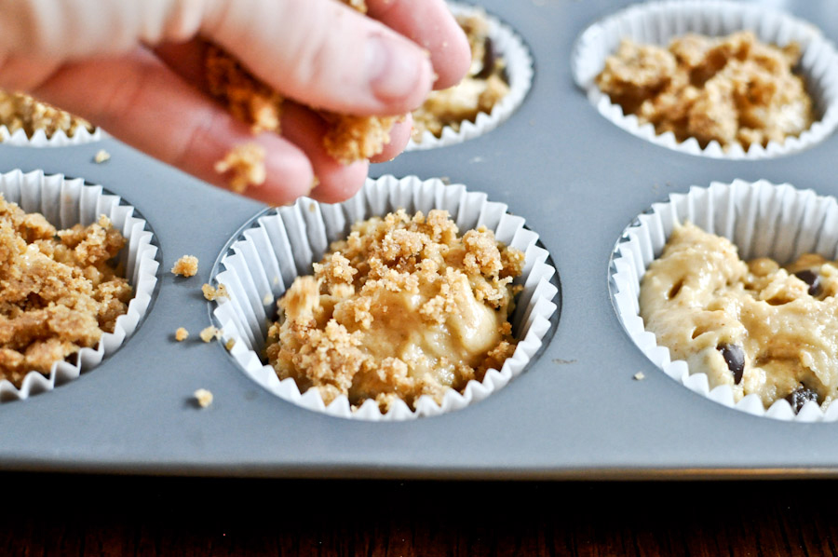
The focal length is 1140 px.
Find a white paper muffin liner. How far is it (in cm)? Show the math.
Pixel: (330, 224)
Endpoints: (218, 282), (550, 277)
Apparent size = √((550 − 218)² + (282 − 277)²) = 332 px
Actual size ≈ 7.2 cm
Distance = focal length × actual size ÷ apparent size = 1140 × 7.2 ÷ 332 = 24.7 cm
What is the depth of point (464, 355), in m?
0.226
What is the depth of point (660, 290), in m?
0.242
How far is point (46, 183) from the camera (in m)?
0.253
